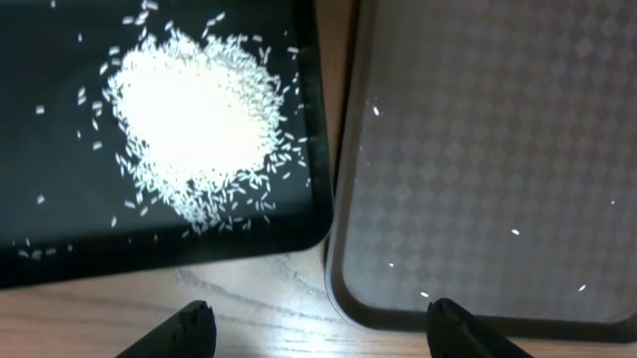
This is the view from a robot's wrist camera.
> Tell me whether the black tray seen at (27, 64) is above or below the gripper axis in the wrist view, and how far. Use centimetres.
4.4 cm up
> Camera distance of the black tray seen at (27, 64), in centimetres?
About 23.1 cm
> For alignment with the black tray seen at (27, 64), what lateral step should the arm take, in centimetres?
18.7 cm to the left
